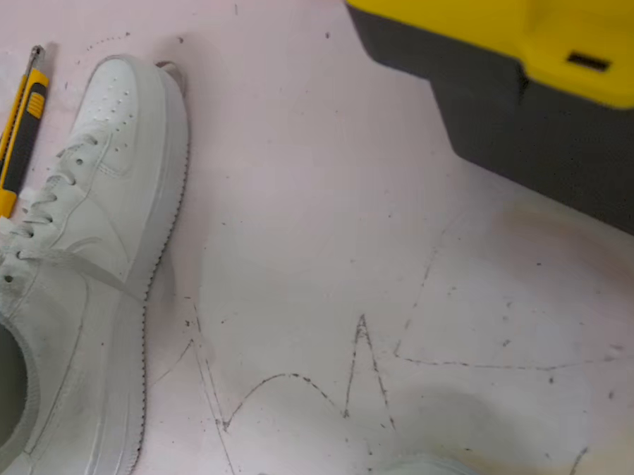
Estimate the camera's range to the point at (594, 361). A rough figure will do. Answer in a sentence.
The depth of the point at (594, 361) is 22 centimetres.

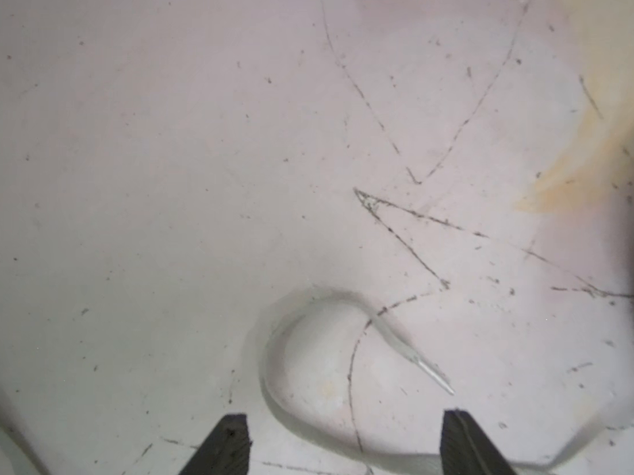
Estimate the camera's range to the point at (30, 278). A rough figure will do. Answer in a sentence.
The depth of the point at (30, 278) is 15 centimetres.

